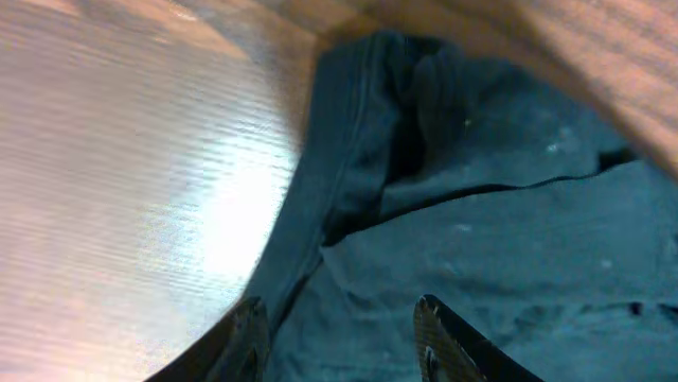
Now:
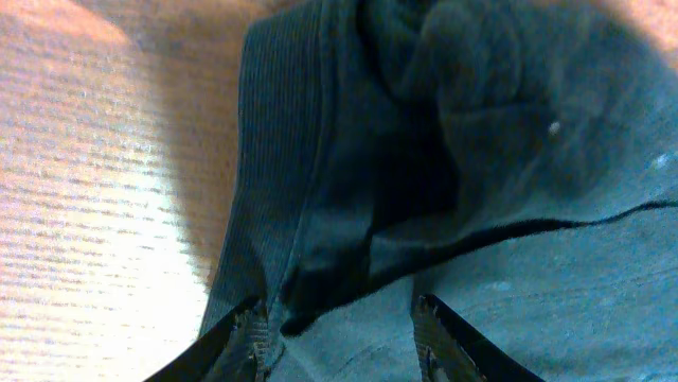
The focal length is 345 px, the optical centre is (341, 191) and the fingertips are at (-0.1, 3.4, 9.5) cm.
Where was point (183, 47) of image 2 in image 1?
[276, 62]
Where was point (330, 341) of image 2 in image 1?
[351, 255]
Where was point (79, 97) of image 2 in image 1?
[213, 88]
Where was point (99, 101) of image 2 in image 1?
[224, 91]
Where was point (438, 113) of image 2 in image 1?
[417, 113]
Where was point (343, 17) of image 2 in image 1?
[376, 56]
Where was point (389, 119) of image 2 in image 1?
[396, 113]
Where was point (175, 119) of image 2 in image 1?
[268, 105]
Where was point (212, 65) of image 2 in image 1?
[292, 73]
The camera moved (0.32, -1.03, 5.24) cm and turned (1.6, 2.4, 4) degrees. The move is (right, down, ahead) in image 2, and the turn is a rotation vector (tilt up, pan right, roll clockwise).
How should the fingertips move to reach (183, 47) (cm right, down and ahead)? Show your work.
In image 1: (276, 62)
Lens distortion: small
Without the rotation = (276, 62) rotated by (-1.6, -2.4, -4) degrees = (253, 77)
Parallax in x = 253 - 183 = 70 px
Pixels from centre = 253 - 341 = -88 px
Depth = (focal length · move right - pixels from centre · move ahead) / parallax = (345 · 0.32 - (-88) · 5.24) / 70 = (110.4 - (-461.12)) / 70 = 571.52 / 70 = 8.2 cm
Right of the camera = (x - centre x) · depth / focal length = (183 - 341) · 8.2 / 345 = -3.8 cm
Down from the camera = (y - centre y) · depth / focal length = (47 - 191) · 8.2 / 345 = -3.4 cm
Offset = (right, down, depth) - fingertips = (-3.8, -3.4, 8.2) - (-0.1, 3.4, 9.5) = (-3.7, -6.8, -1.3) cm
Would the fingertips close on that exact spot? no
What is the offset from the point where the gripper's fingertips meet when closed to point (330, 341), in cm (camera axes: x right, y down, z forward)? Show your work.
In image 1: (351, 255)
Lens distortion: small
Without the rotation = (351, 255) rotated by (-1.6, -2.4, -4) degrees = (341, 265)
Parallax in y = 265 - 341 = -76 px
Pixels from centre = 265 - 191 = 74 px
Depth = (focal length · move down - pixels from centre · move ahead) / parallax = (345 · (-1.03) - 74 · 5.24) / (-76) = (-355.35 - 387.76) / (-76) = -743.11 / (-76) = 9.8 cm
Right of the camera = (x - centre x) · depth / focal length = (330 - 341) · 9.8 / 345 = -0.3 cm
Down from the camera = (y - centre y) · depth / focal length = (341 - 191) · 9.8 / 345 = 4.3 cm
Offset = (right, down, depth) - fingertips = (-0.3, 4.3, 9.8) - (-0.1, 3.4, 9.5) = (-0.2, 0.9, 0.3) cm
Would the fingertips close on that exact spot? yes
